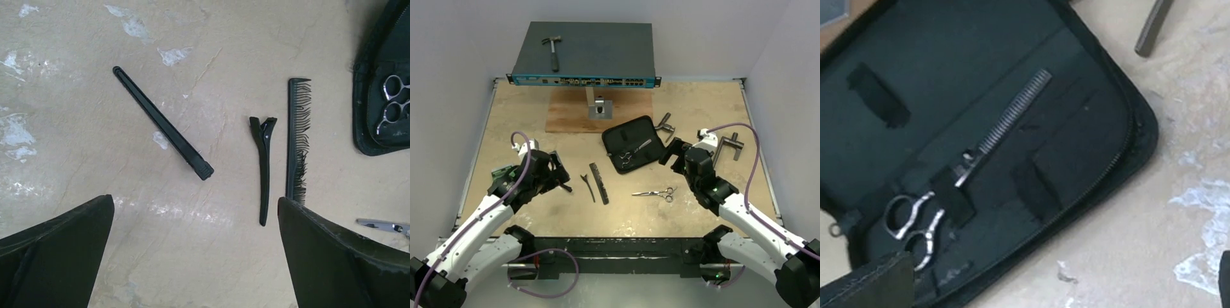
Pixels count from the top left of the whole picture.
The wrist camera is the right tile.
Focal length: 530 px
Prompt: how wide the open black zip case at (x=910, y=83) is, in centimetres? Leave out the unit.
Response: 20.7

